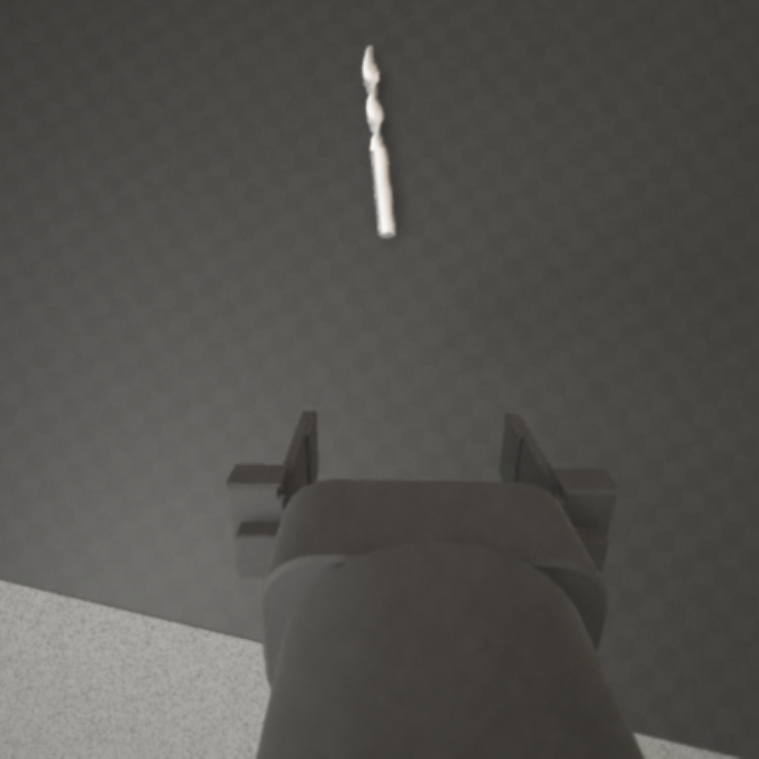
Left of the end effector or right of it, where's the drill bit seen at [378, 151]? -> left
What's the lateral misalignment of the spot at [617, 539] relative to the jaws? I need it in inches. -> 4.4 right
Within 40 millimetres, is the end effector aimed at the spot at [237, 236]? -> No
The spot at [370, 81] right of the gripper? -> No
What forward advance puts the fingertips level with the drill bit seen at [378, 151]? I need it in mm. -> 145
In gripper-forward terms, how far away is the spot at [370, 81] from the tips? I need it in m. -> 0.166
